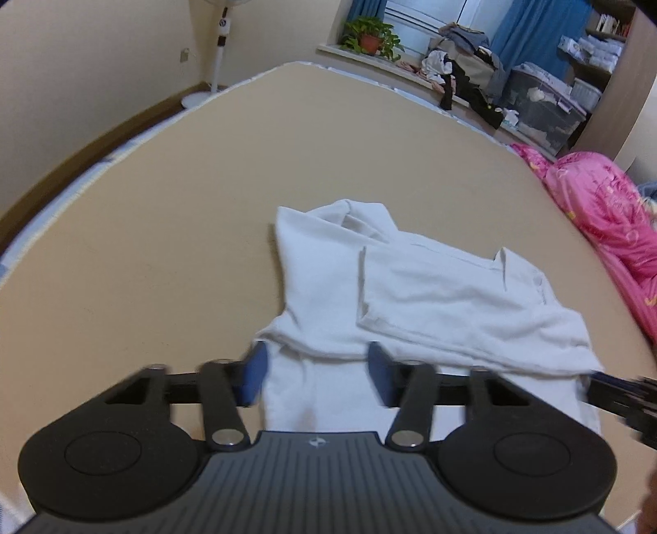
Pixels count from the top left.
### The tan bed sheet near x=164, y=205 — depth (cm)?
Approximately 33.4 centimeters.

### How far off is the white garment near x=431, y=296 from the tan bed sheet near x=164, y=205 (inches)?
The distance is about 13.0 inches.

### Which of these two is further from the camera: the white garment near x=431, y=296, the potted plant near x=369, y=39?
The potted plant.

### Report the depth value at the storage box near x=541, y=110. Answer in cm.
Estimated at 145.9 centimeters.

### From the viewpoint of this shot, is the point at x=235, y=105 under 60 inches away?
Yes

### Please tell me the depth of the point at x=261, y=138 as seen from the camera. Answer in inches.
The depth is 20.3 inches.

